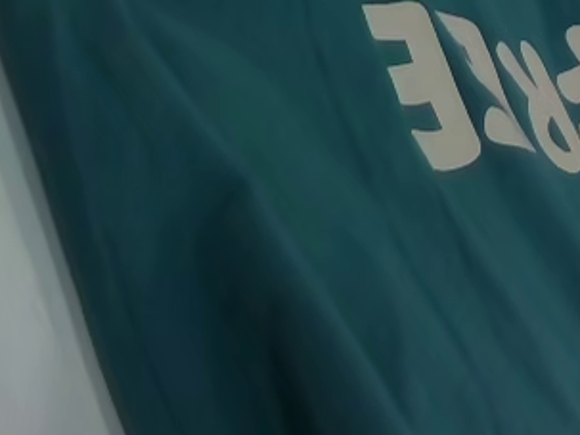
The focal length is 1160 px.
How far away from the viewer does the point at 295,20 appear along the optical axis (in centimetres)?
30.8

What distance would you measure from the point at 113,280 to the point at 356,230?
0.077m

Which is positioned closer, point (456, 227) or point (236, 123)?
point (236, 123)

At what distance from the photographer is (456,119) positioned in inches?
14.04

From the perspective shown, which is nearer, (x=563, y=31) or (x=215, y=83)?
(x=215, y=83)

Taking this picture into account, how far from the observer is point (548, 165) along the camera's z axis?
39.4 centimetres

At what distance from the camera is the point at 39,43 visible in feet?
0.786

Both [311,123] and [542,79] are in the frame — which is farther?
[542,79]

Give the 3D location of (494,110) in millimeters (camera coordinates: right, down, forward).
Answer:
(65, -34, 377)

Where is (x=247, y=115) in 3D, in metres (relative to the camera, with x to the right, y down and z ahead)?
(-0.010, -0.024, 0.275)

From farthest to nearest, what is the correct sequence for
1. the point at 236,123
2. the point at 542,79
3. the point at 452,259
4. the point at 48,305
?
the point at 542,79 > the point at 452,259 > the point at 236,123 > the point at 48,305

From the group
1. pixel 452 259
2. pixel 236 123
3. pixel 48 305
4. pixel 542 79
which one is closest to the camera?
pixel 48 305

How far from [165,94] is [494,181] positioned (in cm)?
13.8

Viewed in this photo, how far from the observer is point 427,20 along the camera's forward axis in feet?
1.217

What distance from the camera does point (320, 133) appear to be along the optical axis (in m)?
0.293

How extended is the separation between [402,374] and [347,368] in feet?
0.120

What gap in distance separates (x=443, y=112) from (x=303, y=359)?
137 mm

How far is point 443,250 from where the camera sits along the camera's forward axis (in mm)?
314

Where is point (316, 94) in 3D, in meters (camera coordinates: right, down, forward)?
(0.007, -0.031, 0.299)

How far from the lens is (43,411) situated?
20.9 centimetres

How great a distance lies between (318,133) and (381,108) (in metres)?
0.032

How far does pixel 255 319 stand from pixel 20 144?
0.195 feet

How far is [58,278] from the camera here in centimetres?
22.3
